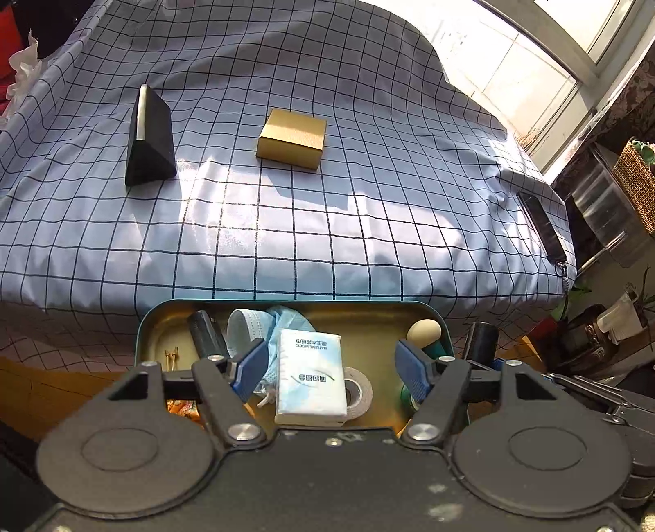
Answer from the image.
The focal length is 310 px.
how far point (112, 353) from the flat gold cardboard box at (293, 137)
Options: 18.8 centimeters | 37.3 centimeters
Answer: 37.3 centimeters
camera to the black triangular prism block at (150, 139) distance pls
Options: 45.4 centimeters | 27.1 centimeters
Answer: 27.1 centimeters
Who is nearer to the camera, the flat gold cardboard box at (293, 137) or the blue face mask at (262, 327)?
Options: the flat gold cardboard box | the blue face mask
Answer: the blue face mask
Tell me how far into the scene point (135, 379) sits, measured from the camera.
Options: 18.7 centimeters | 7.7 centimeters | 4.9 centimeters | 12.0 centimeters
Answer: 7.7 centimeters
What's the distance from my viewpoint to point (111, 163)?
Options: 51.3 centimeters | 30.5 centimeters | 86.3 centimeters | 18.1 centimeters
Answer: 30.5 centimeters
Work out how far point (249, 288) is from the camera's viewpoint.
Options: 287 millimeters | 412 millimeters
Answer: 287 millimeters
